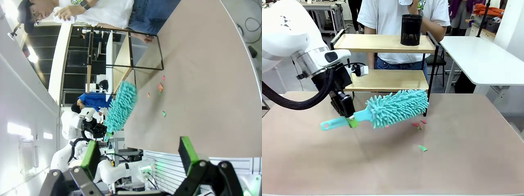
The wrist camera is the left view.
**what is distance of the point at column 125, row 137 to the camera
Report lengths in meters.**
Approx. 1.276 m.

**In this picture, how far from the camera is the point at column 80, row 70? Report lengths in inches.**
Approx. 203.2 in.

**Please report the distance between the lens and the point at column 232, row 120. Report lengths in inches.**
Approx. 12.2 in.

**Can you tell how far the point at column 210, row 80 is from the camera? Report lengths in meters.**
Approx. 0.391 m.

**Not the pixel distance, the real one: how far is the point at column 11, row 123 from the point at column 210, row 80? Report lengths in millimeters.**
Approx. 2772 mm.

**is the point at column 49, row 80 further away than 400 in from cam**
No.

